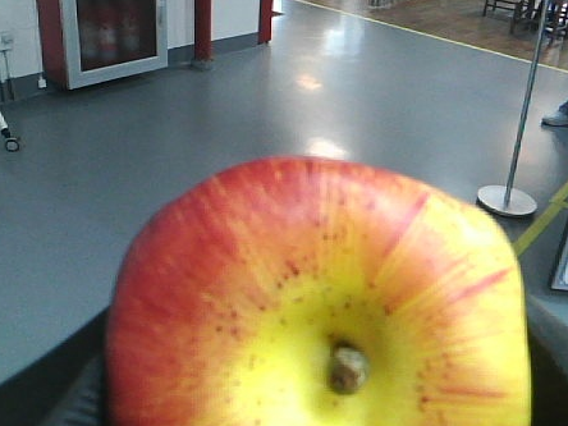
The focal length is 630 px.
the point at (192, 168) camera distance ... 304.2 centimetres
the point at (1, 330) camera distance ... 201.4 centimetres
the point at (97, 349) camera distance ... 9.8 centimetres
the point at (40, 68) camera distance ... 359.1 centimetres
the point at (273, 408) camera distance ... 9.4 centimetres
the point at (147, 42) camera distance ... 385.2 centimetres
